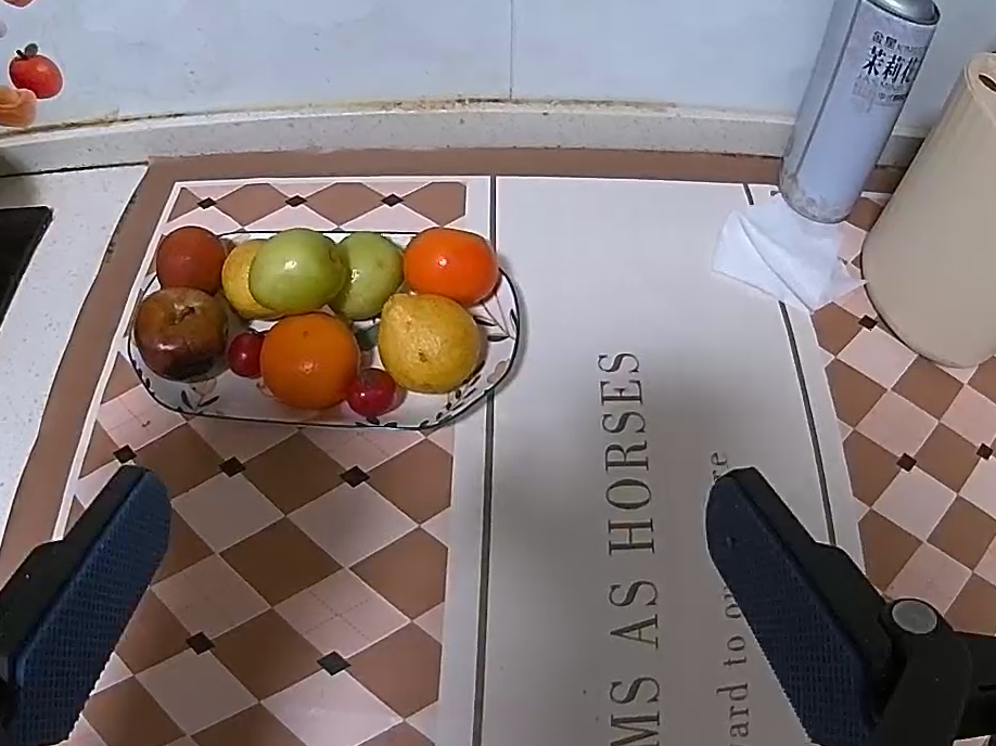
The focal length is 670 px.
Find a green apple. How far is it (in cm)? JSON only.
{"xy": [371, 258], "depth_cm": 44.1}
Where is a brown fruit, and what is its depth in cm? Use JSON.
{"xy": [190, 254], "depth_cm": 44.9}
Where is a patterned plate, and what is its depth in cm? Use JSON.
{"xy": [226, 396], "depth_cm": 43.5}
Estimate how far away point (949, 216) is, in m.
0.360
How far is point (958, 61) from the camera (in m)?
0.450
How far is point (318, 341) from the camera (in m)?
0.405
